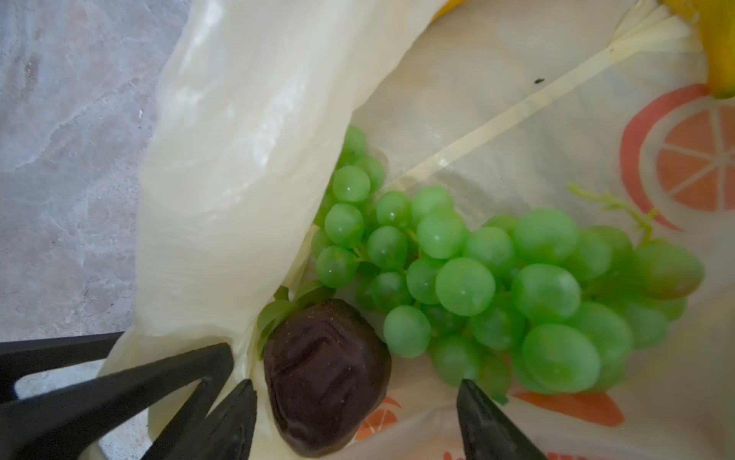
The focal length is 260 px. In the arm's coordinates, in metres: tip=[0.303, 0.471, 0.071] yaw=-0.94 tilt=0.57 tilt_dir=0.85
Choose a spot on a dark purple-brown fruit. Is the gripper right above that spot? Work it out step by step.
Dark purple-brown fruit: at (325, 378)
Going straight down, the gripper lands at: (358, 390)
Gap right in the image ~ -0.013 m
Gap up in the image ~ 0.003 m
Image right, in the arm's axes = (cos(yaw), sin(yaw)) = (cos(-0.94), sin(-0.94)) = (0.590, -0.808)
Image up, in the arm's axes = (-sin(yaw), cos(yaw)) = (0.808, 0.590)
Move = gap right * image right + gap up * image up = -0.013 * (0.590, -0.808) + 0.003 * (0.808, 0.590) = (-0.005, 0.012) m
Target = tip + move = (0.303, 0.471) + (-0.005, 0.012) = (0.298, 0.483) m
Distance to move = sqrt((-0.005)**2 + 0.012**2) = 0.013 m
Lined up (within 0.02 m)? 0.013 < 0.02, so yes
